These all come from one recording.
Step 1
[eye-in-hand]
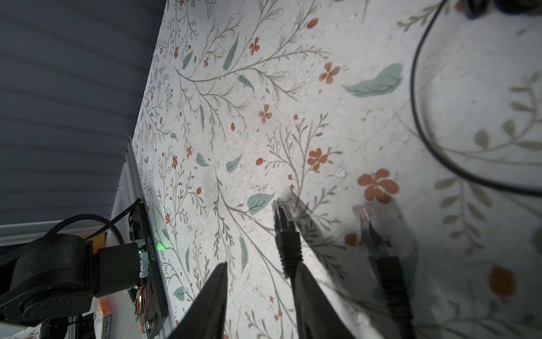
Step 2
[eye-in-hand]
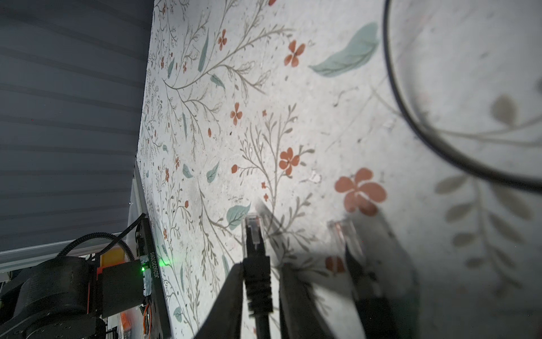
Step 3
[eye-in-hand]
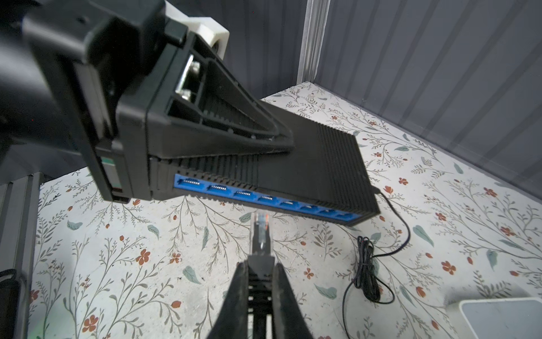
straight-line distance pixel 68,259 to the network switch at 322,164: 367 mm.
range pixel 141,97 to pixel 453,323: 364 mm.
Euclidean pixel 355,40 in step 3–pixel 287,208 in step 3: 566 mm.
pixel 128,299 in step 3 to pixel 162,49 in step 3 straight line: 283 mm.
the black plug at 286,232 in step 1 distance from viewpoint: 111 mm.
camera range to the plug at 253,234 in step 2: 92 mm.
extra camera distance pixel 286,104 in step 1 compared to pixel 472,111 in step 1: 65 mm.
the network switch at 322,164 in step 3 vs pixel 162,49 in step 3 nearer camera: Pixel 162,49 in step 3.
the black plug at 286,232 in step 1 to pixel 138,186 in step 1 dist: 399 mm.
